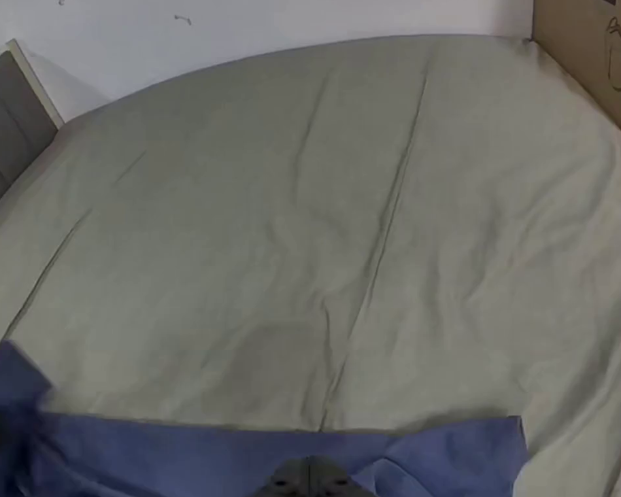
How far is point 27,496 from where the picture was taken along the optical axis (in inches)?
9.17

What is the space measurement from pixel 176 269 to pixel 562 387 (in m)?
0.406

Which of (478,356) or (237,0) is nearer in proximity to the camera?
(478,356)

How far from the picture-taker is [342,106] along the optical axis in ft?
1.977

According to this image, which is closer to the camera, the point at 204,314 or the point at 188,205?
the point at 204,314

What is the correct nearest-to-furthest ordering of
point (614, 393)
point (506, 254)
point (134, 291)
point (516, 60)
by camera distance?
point (614, 393) < point (506, 254) < point (134, 291) < point (516, 60)

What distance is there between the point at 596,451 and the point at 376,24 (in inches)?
39.46

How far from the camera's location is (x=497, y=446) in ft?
0.681

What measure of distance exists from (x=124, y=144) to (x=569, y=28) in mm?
993

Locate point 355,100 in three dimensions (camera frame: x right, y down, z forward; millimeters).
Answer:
(76, -257, 613)

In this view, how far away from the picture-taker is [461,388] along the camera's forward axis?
0.254 metres

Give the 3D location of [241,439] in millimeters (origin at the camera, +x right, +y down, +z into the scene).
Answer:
(-54, 146, 256)

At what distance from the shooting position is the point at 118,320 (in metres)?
0.377

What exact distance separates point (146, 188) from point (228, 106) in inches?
10.31

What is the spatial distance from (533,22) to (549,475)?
1.055 meters

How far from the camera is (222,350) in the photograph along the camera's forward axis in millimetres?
321

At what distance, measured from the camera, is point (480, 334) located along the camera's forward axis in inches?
11.12

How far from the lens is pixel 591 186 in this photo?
0.378 m

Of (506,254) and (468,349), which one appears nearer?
(468,349)

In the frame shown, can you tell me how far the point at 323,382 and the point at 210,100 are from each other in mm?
690

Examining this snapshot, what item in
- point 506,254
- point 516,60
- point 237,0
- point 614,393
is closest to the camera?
point 614,393

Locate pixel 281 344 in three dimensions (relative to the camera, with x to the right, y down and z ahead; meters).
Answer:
(-0.025, 0.083, 0.315)

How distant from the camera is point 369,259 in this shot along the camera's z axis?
361mm
